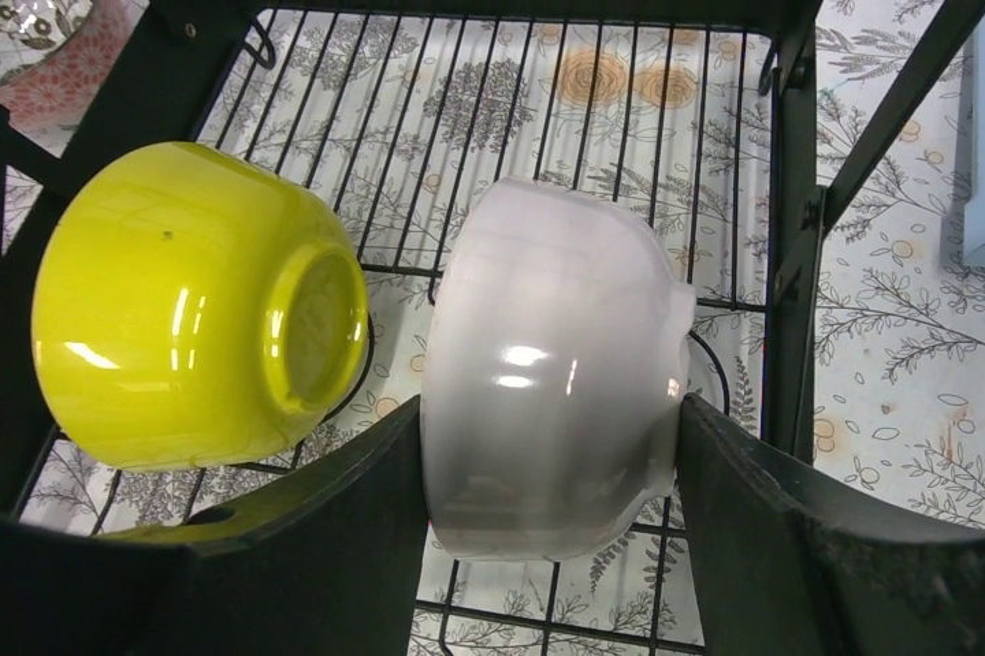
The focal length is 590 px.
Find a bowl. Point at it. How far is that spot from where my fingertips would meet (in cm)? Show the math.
Where the fingertips would meet: pixel (555, 407), depth ≈ 14.9 cm
Bowl: pixel (200, 294), depth ≈ 15.9 cm
Forward = object depth - fingertip depth = 15.9 - 14.9 = 1.0 cm
Right of the fingertips ≈ -9.6 cm
Down from the fingertips ≈ -2.9 cm
Distance = √(forward² + right² + down²) = √(1.0² + (-9.6)² + (-2.9)²) = 10.1 cm
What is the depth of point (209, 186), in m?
0.172
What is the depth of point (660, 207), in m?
0.282
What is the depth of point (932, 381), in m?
0.242
